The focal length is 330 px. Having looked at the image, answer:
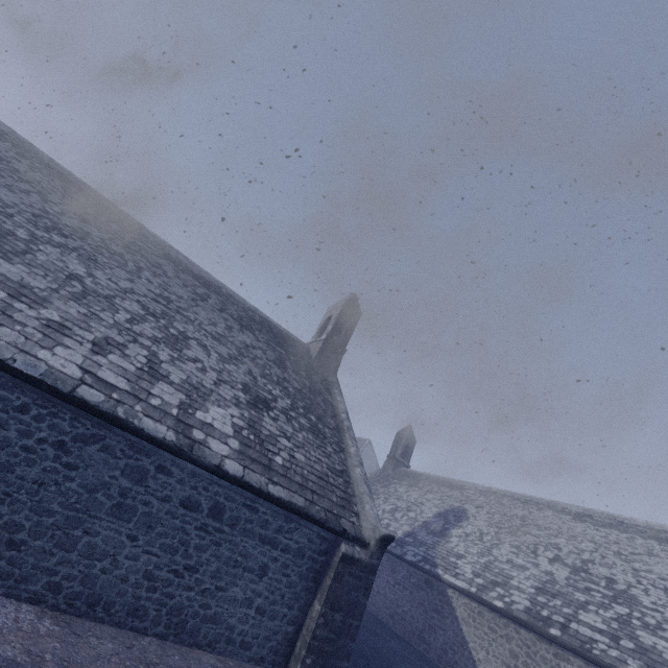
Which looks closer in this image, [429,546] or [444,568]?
[444,568]

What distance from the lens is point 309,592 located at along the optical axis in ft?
24.9

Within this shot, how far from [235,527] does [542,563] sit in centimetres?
1501

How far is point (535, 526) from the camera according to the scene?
57.8 feet

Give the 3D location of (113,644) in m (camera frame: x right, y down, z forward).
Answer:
(-3.48, 4.89, 5.26)

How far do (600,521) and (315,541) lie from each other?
17494mm

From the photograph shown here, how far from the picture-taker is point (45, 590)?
17.5 ft

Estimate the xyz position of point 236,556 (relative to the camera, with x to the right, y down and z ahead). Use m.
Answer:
(-2.02, 4.61, 6.90)

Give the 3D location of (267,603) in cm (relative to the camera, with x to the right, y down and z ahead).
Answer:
(-140, 571, 706)

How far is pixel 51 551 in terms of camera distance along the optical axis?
214 inches

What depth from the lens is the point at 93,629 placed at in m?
5.36

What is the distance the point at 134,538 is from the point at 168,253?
10.2 m

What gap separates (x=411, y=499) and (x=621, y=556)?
11511mm

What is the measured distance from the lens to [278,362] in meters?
12.4

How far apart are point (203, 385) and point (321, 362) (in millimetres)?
7400

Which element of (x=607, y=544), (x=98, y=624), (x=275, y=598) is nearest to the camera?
(x=98, y=624)

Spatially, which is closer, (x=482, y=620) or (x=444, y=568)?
(x=482, y=620)

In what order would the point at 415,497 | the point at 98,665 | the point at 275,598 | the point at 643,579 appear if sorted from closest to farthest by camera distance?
the point at 98,665
the point at 275,598
the point at 643,579
the point at 415,497

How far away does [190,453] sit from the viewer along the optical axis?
661 cm

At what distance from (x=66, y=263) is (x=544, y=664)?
18946 mm

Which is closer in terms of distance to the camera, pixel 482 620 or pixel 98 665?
pixel 98 665

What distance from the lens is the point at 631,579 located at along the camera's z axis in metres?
13.0

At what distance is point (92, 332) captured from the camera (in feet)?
23.5
